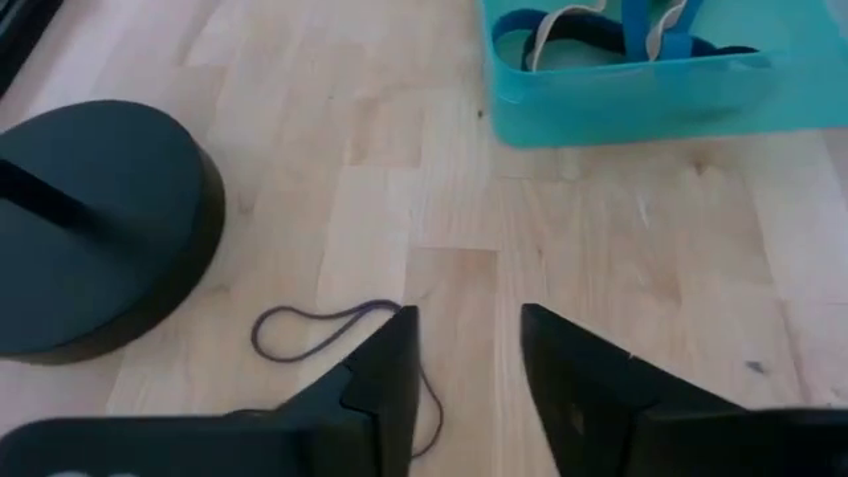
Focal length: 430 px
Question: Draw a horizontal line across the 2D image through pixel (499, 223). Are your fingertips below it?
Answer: Yes

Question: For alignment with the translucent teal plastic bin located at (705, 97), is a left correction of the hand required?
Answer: No

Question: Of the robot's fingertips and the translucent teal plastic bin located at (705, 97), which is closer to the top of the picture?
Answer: The translucent teal plastic bin located at (705, 97)

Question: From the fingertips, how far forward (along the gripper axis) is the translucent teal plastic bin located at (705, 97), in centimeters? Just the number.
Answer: 14.4

